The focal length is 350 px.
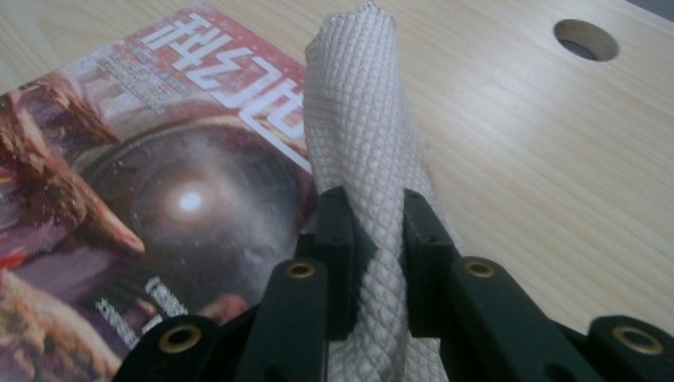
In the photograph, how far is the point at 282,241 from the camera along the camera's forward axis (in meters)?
0.15

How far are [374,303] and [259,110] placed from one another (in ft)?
0.46

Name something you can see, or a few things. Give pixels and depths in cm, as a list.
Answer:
- diamond weave (361, 128): 9.5 cm

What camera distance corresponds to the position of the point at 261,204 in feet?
0.53

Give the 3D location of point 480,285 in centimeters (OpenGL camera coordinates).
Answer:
(2.7, -1.7, -6.3)

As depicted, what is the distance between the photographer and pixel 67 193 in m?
0.15

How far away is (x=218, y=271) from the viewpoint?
14.3 cm

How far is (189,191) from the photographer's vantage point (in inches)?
6.31

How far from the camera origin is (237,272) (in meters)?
0.14

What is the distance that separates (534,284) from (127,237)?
18.3 centimetres

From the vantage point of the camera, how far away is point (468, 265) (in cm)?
7.0

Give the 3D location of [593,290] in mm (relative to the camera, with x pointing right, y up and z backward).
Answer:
(121, -47, -161)

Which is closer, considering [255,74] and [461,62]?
[255,74]

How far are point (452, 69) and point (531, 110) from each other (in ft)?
0.19

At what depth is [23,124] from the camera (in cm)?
17.1

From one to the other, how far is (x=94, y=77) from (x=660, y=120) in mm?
349

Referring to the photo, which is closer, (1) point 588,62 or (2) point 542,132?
(2) point 542,132

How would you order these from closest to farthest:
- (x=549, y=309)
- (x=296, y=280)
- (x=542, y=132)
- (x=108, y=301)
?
(x=296, y=280) < (x=108, y=301) < (x=549, y=309) < (x=542, y=132)
